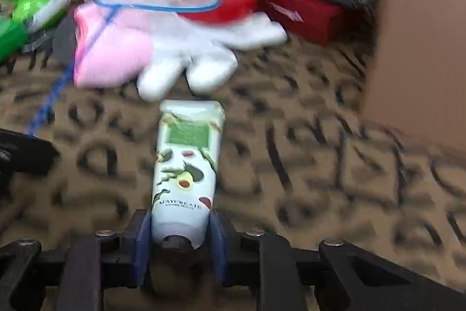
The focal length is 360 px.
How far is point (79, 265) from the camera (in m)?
0.078
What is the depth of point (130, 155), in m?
0.212
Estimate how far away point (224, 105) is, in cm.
24.0
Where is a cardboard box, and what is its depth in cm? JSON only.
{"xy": [463, 73], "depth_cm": 16.4}
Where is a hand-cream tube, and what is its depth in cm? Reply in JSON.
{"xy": [191, 125], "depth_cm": 17.0}
